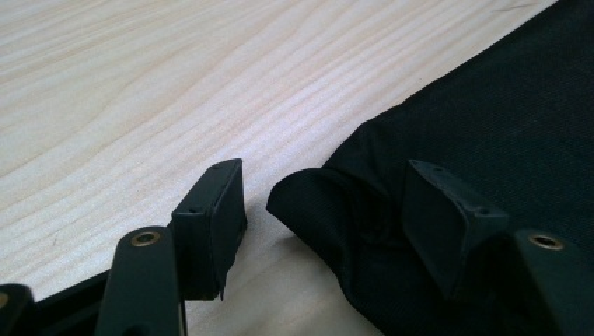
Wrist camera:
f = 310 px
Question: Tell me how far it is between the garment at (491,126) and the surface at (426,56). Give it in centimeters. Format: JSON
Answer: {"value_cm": 6}

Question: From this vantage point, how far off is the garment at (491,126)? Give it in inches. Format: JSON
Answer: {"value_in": 4}

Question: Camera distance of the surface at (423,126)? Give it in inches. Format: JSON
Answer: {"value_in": 4}

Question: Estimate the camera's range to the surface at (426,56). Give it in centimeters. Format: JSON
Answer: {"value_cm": 15}

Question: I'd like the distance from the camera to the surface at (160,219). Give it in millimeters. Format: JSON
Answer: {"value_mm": 107}

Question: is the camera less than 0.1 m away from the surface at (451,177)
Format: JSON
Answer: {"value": true}

